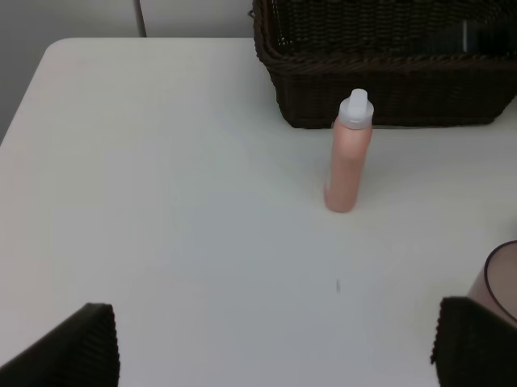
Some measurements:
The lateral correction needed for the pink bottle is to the right.
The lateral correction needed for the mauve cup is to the right.
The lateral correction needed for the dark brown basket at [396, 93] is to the right.
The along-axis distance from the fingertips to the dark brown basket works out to three hundred ninety-three millimetres.
